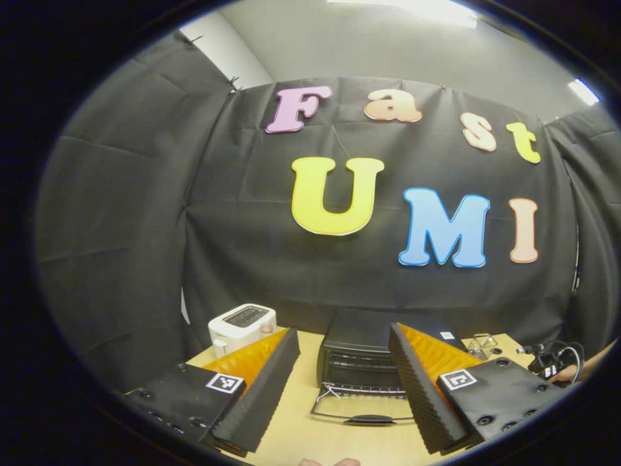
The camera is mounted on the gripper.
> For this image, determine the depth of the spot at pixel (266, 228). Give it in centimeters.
Around 80.4 cm
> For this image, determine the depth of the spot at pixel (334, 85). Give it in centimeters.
Around 77.5 cm
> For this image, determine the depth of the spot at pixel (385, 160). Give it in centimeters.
Around 71.0 cm
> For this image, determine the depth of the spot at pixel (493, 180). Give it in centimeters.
Around 57.4 cm
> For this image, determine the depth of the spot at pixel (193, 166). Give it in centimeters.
Around 84.5 cm
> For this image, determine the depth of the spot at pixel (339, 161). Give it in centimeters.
Around 75.9 cm
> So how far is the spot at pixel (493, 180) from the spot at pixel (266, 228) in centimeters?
Around 96.7 cm
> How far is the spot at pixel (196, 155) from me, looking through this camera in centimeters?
Around 84.9 cm
